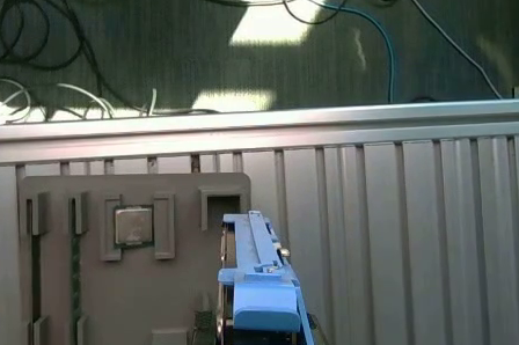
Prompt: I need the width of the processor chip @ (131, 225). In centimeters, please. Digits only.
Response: 3.3

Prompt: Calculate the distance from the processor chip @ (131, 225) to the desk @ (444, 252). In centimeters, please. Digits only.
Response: 30.5

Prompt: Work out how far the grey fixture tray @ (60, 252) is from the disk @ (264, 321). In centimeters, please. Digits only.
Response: 33.5

